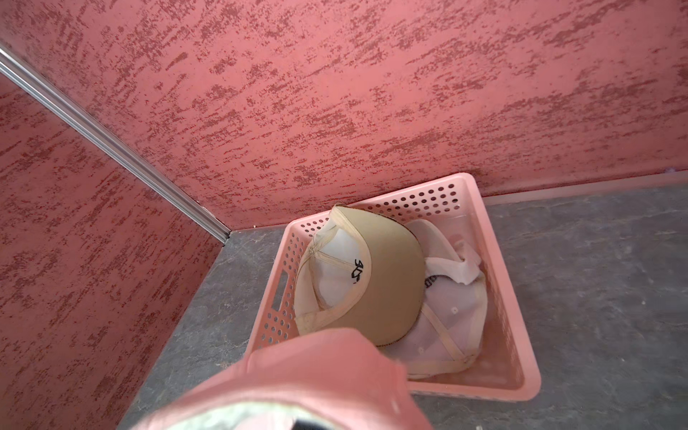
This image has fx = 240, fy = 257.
Prompt: Estimate the straight-line distance from the gripper tips to the beige-and-white cap. Report lengths in centimeters. Digits only.
Response: 31.9

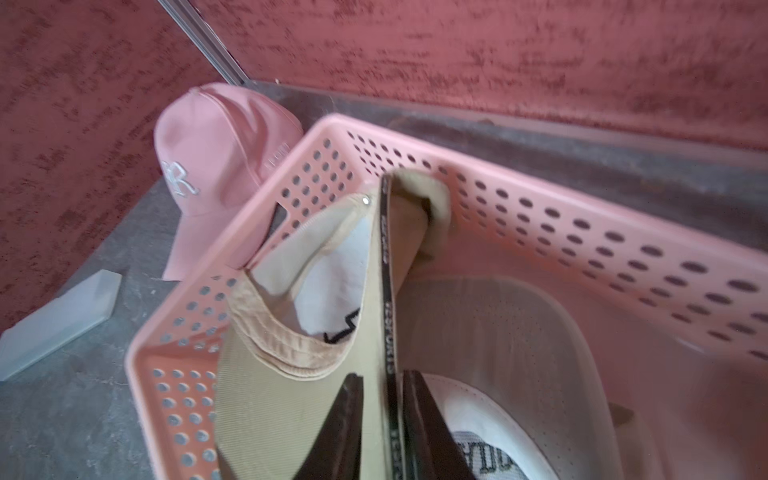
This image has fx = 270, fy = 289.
Prompt: Estimate the straight-line distance from the gripper tips to the pink cap. Report lengths in centimeters. Digits only.
Response: 33.3

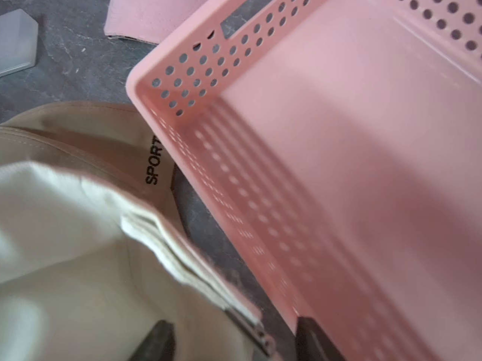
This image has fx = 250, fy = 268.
Prompt: Estimate the straight-line distance from the gripper tips to the pink basket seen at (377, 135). Report lengths in centimeters. Digits only.
Response: 20.9

